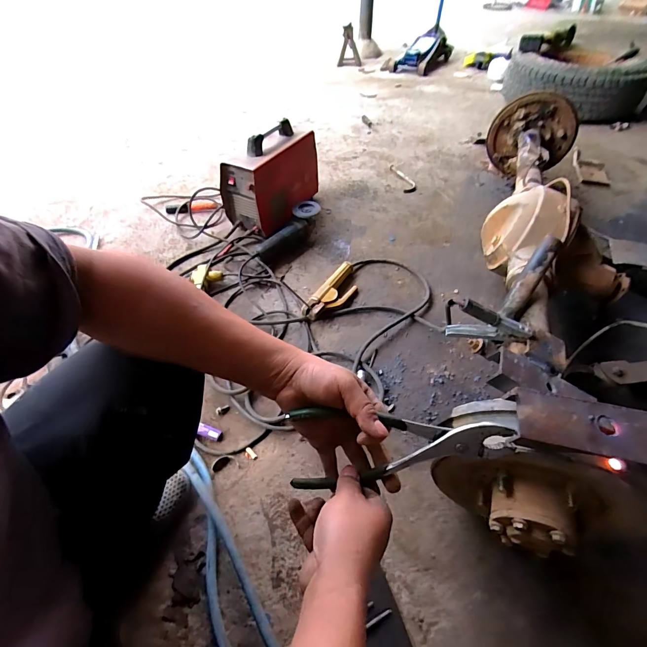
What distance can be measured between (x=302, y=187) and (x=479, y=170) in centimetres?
72.7

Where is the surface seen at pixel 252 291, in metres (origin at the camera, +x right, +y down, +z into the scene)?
(-0.213, -0.097, 1.055)

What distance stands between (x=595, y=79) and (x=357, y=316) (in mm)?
1560

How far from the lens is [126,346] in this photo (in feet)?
1.219

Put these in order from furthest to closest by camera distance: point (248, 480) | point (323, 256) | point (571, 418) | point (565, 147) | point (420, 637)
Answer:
point (565, 147) → point (323, 256) → point (248, 480) → point (420, 637) → point (571, 418)

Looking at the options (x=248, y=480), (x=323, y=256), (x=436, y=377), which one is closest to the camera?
(x=248, y=480)

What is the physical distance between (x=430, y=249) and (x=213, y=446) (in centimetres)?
85.2

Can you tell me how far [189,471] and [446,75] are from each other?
2.549 metres

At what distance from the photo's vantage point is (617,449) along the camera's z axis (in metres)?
0.392

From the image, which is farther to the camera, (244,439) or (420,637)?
(244,439)

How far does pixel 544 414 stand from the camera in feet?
1.359

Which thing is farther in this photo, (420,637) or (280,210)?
(280,210)

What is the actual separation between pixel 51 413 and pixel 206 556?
1.299 feet

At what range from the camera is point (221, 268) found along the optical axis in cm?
111.1

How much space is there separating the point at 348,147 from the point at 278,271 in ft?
2.996

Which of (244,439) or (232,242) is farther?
(232,242)

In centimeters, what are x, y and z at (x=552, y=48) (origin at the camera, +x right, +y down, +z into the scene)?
(109.8, -131.8, 168.4)

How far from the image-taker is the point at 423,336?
0.928 m

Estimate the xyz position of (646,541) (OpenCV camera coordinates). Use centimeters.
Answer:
(56.7, 38.2, 61.7)

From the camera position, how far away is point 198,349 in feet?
1.247

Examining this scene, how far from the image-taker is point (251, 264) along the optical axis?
43.20 inches

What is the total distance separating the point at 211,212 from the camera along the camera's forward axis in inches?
50.62

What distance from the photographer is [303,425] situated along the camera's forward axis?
1.301 ft
